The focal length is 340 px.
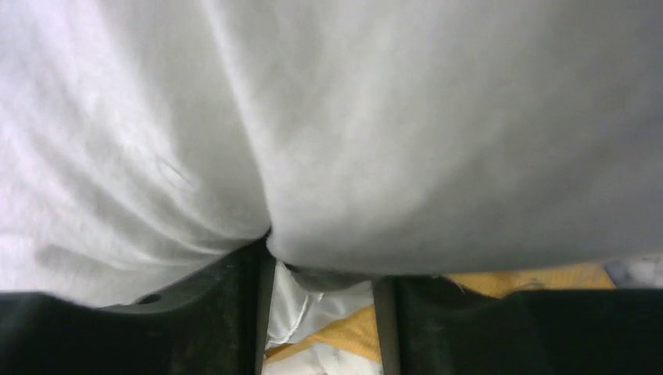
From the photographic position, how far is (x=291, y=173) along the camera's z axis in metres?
0.10

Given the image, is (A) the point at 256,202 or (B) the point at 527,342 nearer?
(B) the point at 527,342

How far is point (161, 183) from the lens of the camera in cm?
11.4

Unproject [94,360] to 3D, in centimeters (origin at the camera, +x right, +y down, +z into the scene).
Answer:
(-3.0, 2.1, 4.1)

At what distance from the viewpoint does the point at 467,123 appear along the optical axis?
9.1 centimetres

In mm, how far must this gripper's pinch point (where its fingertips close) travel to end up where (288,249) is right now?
39

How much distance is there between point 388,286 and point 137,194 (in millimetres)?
91

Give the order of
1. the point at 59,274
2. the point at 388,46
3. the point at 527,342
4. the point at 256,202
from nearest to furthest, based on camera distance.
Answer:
the point at 527,342 < the point at 388,46 < the point at 256,202 < the point at 59,274

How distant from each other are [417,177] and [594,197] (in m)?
0.05

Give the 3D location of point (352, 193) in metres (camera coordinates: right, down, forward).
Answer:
(0.006, 0.001, 0.100)

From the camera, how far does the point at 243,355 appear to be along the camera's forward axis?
0.09m

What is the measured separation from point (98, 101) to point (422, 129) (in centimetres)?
10.3

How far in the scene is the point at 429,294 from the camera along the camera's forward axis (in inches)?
2.85

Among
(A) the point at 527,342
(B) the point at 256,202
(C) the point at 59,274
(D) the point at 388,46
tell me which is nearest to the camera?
(A) the point at 527,342

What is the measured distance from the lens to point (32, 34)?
0.337ft

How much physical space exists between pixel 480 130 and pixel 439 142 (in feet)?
0.04

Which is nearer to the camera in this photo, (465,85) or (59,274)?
(465,85)

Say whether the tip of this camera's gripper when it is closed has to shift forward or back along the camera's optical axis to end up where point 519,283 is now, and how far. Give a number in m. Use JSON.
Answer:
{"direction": "forward", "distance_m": 0.037}

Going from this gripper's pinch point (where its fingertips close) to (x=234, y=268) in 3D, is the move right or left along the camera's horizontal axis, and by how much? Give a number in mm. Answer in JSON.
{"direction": "left", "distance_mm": 22}

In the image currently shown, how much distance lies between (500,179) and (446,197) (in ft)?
0.05

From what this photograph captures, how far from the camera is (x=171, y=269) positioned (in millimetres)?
134

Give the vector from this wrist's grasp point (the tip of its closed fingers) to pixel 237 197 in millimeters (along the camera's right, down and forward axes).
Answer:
(-26, -16, -39)

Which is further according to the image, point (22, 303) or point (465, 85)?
point (465, 85)

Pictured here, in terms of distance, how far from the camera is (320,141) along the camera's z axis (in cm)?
9.8

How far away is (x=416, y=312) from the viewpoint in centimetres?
6.2

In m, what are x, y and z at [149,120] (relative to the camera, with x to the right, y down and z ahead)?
(-0.058, -0.022, 0.107)

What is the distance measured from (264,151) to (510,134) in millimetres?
70
